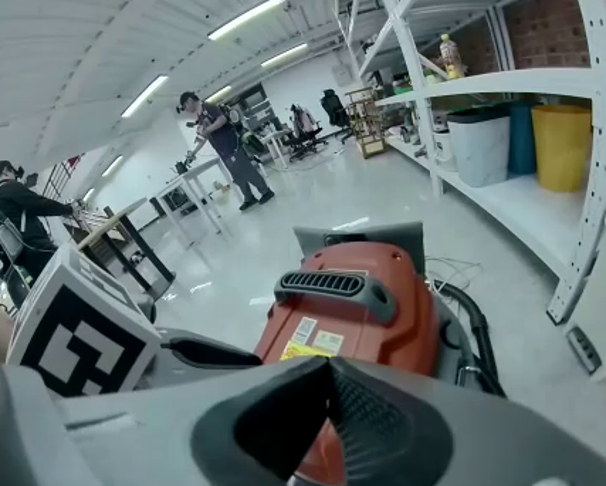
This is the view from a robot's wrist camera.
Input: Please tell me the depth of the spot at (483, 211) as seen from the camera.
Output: 80.8 cm
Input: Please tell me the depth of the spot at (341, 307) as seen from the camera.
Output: 21.7 cm
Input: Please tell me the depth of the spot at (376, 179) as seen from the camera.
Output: 170.4 cm
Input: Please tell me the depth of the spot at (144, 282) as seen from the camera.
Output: 189.5 cm
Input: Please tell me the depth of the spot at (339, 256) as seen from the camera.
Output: 27.8 cm
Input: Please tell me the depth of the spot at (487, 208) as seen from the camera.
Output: 60.9 cm
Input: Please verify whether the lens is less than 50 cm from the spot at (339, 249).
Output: Yep
